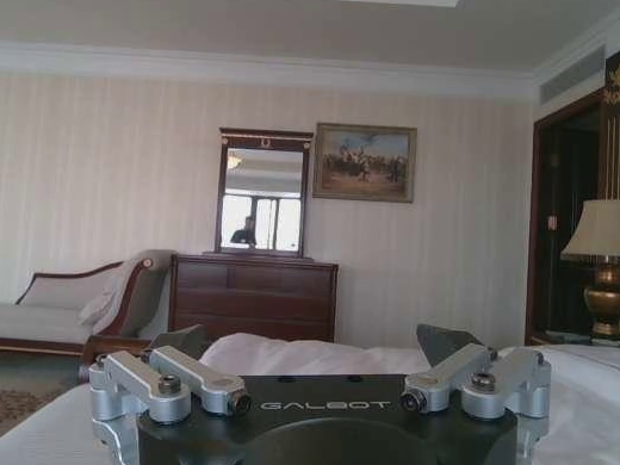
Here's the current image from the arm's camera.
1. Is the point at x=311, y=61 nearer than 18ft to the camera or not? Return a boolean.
True
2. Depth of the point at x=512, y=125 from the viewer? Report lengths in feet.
12.7
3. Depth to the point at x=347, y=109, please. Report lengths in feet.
12.5
